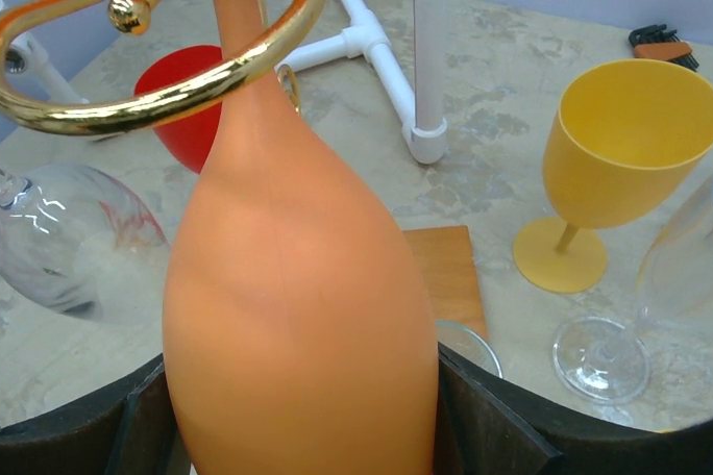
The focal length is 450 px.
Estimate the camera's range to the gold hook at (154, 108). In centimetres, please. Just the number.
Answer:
7.2
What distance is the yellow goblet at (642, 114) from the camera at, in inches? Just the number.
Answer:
11.1
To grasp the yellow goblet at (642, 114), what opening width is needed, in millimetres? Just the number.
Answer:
77
